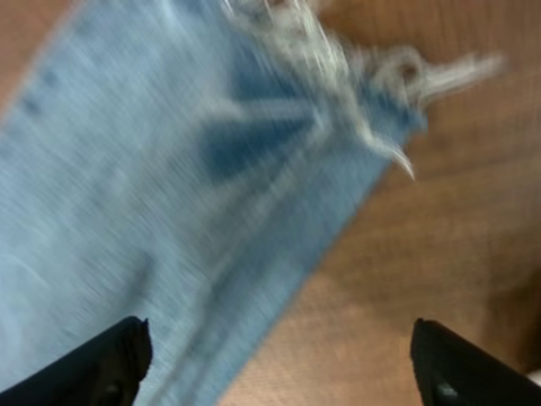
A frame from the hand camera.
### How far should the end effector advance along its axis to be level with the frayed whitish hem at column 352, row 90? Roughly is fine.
Roughly 6 centimeters ahead of the tips.

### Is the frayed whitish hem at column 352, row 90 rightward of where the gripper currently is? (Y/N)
Y.

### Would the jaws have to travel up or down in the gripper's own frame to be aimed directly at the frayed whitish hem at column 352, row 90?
It's up in the gripper's frame.

